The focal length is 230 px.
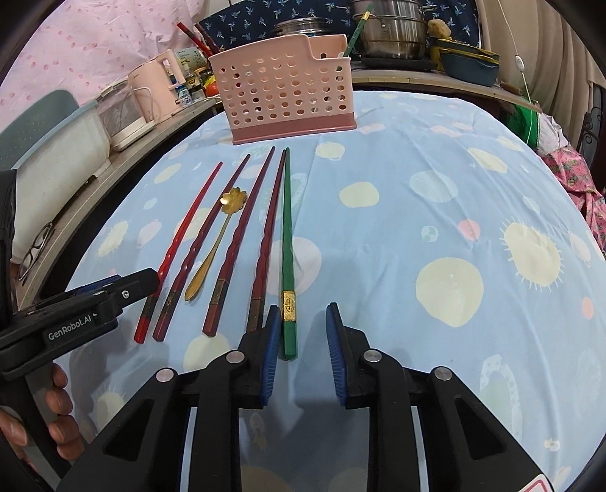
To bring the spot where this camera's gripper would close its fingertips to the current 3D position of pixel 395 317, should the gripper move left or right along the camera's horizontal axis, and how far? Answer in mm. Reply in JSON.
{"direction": "right", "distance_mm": 49}

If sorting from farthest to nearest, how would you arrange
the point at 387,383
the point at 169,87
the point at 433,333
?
the point at 169,87 → the point at 433,333 → the point at 387,383

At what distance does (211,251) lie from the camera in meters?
0.18

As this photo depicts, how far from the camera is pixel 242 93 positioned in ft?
0.85

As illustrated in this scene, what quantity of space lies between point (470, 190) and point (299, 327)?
18.8cm

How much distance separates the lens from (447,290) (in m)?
0.12

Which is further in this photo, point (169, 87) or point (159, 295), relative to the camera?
point (169, 87)

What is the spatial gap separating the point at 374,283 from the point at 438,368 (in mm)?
74

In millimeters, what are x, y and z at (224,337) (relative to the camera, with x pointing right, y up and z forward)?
(-49, -50, 130)

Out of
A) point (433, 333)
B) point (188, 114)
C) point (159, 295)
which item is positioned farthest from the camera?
point (188, 114)

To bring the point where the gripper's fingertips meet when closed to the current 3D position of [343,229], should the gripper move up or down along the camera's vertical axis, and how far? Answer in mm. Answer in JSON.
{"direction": "up", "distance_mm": 55}

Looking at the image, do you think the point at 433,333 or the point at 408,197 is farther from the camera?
the point at 408,197

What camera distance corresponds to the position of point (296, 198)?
20.1cm

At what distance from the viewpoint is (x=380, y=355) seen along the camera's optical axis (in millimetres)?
76

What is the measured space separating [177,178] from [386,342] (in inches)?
12.82

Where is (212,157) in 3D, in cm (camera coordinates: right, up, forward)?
(-13.4, 14.1, 30.4)

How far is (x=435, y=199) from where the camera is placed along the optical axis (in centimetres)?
16.9

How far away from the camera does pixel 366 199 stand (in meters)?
0.18

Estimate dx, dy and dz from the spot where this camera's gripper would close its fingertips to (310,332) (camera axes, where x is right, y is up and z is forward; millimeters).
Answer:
(2, -6, -5)

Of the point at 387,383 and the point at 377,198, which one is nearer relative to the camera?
the point at 387,383

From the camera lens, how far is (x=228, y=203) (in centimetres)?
20.5

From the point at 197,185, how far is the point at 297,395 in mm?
256

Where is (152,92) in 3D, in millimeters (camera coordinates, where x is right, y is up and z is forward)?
(-489, 522, 497)

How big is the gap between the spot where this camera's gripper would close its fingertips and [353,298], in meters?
0.03

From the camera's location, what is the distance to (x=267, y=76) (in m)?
0.23

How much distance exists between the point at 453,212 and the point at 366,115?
0.776 feet

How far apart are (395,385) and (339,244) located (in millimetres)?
110
